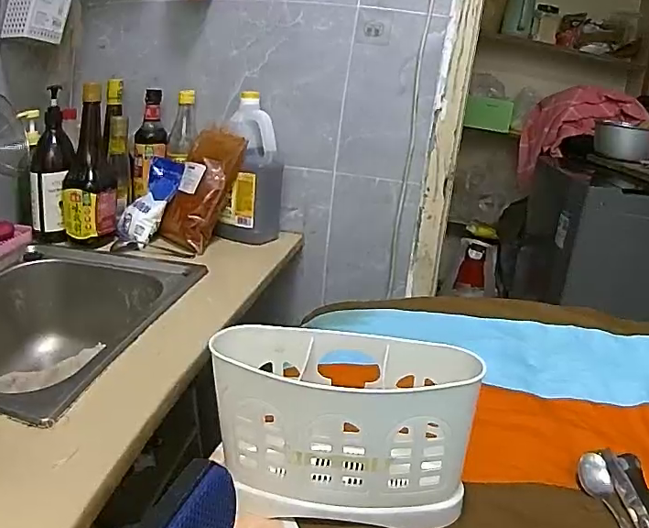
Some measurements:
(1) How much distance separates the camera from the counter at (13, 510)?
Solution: 36.1 centimetres
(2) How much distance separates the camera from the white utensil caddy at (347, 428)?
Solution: 35.1 centimetres
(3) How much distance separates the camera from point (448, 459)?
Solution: 36.9 centimetres
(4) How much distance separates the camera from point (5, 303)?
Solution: 79.7 centimetres
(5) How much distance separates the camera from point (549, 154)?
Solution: 186.7 centimetres
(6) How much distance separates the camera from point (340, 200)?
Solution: 101.5 centimetres
